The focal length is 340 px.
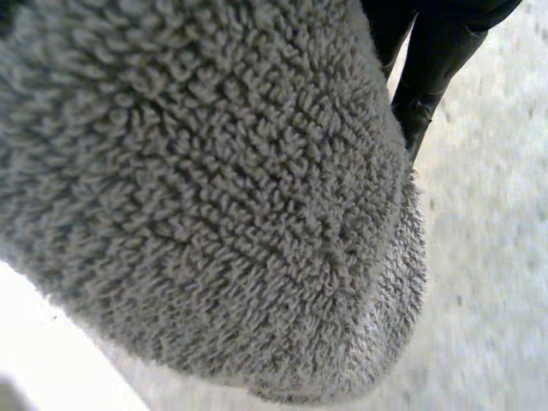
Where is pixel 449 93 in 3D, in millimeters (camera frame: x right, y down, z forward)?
(276, -168, 517)

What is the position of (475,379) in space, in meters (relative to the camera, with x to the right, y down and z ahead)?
(0.257, 0.222, 0.419)

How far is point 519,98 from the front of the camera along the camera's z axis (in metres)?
0.508

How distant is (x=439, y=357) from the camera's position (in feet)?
1.404

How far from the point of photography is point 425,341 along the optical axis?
0.434 meters

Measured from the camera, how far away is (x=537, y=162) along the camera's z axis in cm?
48.2

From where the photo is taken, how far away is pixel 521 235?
458 millimetres

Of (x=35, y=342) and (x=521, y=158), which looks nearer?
(x=35, y=342)

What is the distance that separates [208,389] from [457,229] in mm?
399

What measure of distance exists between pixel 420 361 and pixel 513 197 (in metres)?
0.263

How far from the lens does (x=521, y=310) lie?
435 mm

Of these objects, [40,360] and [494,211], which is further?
[494,211]

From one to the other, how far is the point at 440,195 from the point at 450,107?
14.3cm

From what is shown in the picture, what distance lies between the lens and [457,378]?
1.380 feet

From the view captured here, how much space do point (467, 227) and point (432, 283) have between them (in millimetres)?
94

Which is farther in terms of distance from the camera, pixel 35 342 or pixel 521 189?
pixel 521 189

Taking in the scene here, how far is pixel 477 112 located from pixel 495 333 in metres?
0.316

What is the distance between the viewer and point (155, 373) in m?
0.443

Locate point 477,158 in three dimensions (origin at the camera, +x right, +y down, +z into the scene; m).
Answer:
(0.302, -0.064, 0.489)

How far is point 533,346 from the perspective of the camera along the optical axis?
16.69 inches

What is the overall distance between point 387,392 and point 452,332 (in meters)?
0.114
